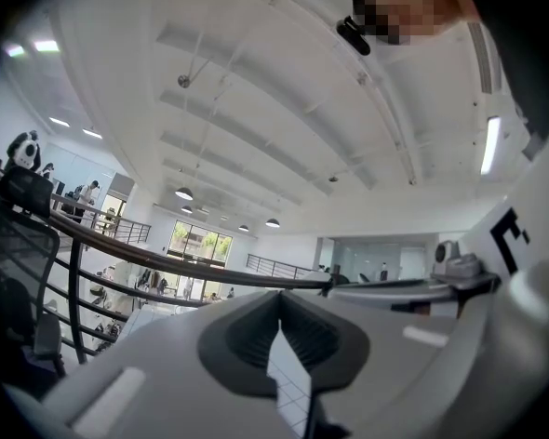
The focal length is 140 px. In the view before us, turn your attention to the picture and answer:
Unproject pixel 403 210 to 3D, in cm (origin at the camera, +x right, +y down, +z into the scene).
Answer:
(354.6, -25.2, 303.1)

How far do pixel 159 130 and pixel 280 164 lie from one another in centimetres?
364.8

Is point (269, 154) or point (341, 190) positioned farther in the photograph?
point (341, 190)

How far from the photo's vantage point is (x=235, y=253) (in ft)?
20.921

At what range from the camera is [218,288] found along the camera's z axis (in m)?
6.051

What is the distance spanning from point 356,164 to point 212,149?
4001 mm

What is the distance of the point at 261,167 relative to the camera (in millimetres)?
4254

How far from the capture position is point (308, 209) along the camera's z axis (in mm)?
5419

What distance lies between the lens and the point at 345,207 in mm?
4358

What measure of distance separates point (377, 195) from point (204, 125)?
5178mm

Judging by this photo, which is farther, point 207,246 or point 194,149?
point 207,246

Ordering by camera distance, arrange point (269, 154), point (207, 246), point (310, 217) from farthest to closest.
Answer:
1. point (207, 246)
2. point (310, 217)
3. point (269, 154)

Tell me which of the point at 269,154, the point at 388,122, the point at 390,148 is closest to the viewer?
the point at 388,122

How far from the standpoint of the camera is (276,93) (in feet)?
6.042

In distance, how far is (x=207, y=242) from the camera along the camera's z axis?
6018mm

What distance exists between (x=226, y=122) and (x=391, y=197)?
4.816m

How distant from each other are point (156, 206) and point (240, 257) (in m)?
4.517

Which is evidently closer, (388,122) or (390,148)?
(388,122)

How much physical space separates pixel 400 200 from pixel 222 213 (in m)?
6.835

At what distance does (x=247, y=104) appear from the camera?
226.9 centimetres

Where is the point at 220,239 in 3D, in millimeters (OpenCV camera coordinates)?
(-2564, 942, 6317)

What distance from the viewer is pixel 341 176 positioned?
3652mm

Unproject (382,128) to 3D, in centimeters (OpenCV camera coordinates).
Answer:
(199.0, -168.6, 191.8)
